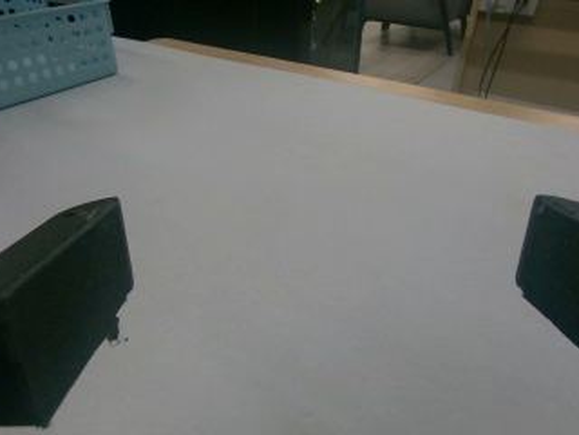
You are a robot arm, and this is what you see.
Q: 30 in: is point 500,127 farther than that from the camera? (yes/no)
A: no
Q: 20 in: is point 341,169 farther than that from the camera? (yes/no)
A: no
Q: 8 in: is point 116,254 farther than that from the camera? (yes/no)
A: no
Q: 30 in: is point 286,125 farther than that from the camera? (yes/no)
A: no
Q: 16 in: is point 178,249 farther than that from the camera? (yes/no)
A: no
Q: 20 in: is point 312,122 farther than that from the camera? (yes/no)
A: no
